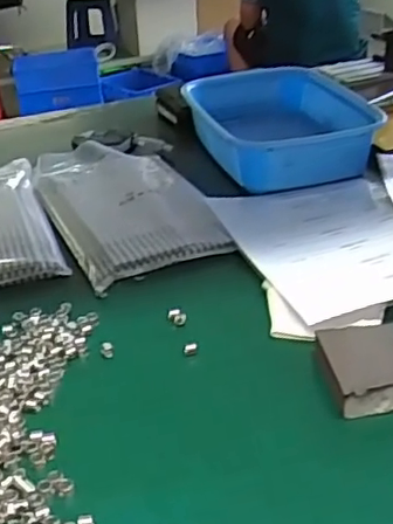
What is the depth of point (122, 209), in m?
0.825
